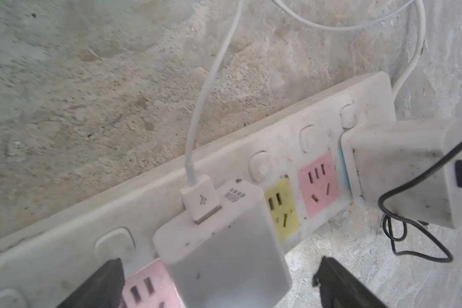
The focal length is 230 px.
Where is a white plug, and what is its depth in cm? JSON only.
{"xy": [224, 258], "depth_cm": 9.2}
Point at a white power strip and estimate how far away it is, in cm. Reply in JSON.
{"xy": [278, 130], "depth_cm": 13.9}
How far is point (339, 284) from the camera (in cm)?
7.8
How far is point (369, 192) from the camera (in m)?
0.159
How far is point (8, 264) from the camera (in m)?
0.084
